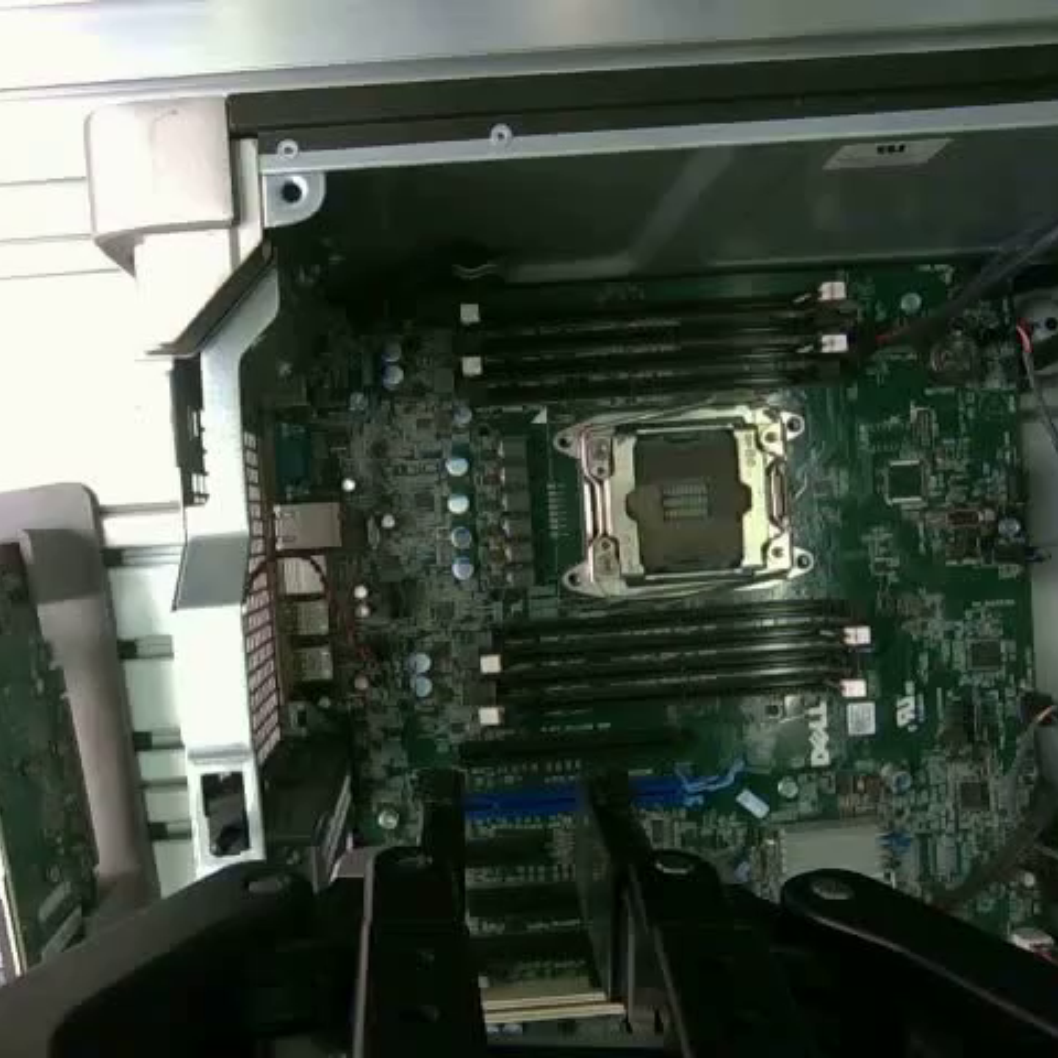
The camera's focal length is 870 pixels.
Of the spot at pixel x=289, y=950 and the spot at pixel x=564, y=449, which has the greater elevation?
the spot at pixel x=289, y=950
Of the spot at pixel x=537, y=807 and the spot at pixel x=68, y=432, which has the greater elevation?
the spot at pixel x=537, y=807
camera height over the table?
36.8 cm
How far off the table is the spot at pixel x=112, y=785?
0.0 cm
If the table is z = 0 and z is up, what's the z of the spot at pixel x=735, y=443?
1.7 cm
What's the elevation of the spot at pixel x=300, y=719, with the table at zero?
3.8 cm
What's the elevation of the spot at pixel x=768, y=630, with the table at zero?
1.6 cm
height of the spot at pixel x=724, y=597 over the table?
1.6 cm
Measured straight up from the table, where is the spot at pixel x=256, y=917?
27.6 cm
